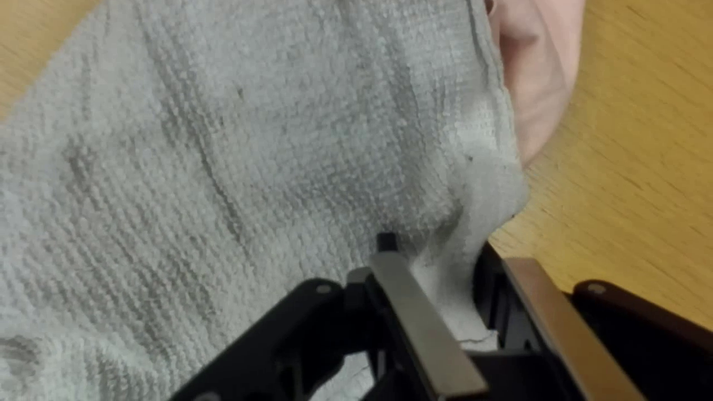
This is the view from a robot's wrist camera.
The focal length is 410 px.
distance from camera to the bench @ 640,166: 7.6 inches
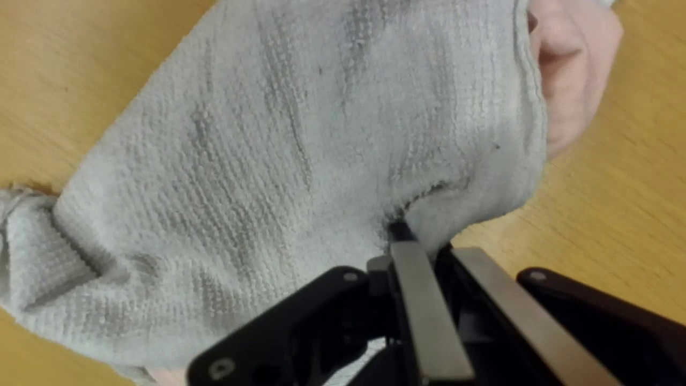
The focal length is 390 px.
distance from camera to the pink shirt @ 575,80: 6.1 inches
